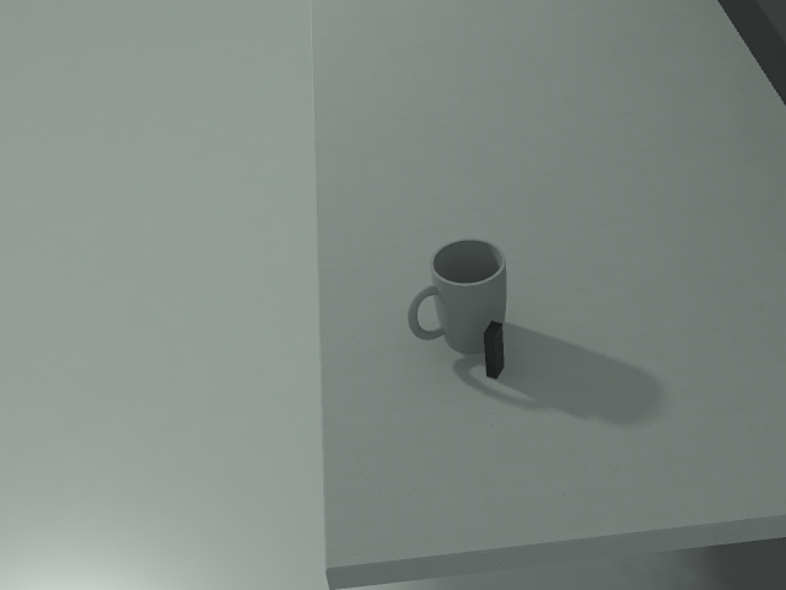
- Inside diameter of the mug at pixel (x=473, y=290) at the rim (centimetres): 7
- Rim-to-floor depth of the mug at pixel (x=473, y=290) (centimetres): 9
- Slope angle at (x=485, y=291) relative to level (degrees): 90
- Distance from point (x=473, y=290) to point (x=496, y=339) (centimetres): 5
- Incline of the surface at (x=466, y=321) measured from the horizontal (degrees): 87
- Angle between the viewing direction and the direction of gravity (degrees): 50
